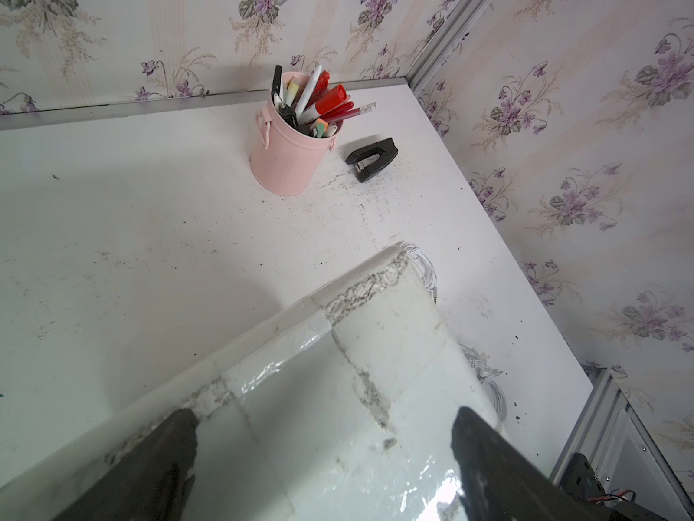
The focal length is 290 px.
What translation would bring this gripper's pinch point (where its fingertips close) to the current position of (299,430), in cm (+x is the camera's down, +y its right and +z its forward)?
(1.2, -1.1, 1.7)

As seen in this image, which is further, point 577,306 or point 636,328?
point 577,306

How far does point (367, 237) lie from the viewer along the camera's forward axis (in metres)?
0.468

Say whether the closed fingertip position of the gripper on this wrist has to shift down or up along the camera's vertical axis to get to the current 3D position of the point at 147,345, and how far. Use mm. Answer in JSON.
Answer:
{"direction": "down", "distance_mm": 32}

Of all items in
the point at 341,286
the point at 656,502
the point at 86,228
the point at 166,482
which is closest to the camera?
the point at 166,482

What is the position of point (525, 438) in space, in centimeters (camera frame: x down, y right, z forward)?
(26.3, 27.8, 48.8)

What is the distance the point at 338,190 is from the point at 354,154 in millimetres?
64

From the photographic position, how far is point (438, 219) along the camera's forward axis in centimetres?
56.7

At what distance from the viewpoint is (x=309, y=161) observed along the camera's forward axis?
0.364 meters

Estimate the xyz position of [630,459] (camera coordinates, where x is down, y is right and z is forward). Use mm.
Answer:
(349, 525, 596)

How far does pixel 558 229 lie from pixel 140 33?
2.538 ft

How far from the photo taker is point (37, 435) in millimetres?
225

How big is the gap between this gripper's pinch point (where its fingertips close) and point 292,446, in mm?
25

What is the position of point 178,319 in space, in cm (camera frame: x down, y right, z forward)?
(6.0, -18.3, 30.3)

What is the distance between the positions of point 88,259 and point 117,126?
0.165 m

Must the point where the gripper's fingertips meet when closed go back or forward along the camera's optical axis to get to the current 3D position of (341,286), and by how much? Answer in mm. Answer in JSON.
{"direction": "forward", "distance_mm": 47}

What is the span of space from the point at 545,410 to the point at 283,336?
1.935ft

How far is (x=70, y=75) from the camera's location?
30.8cm

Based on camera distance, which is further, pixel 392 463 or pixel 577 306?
pixel 577 306

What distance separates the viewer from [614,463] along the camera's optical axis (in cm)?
56.9

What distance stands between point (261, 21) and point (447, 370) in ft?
1.542

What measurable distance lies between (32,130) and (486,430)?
0.470 m

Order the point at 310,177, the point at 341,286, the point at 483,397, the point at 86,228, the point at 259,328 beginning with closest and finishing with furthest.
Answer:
1. the point at 259,328
2. the point at 341,286
3. the point at 483,397
4. the point at 86,228
5. the point at 310,177

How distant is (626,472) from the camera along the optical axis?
1.901 ft

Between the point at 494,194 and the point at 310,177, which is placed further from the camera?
the point at 494,194

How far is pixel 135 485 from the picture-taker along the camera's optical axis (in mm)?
63

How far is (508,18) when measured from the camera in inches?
22.65
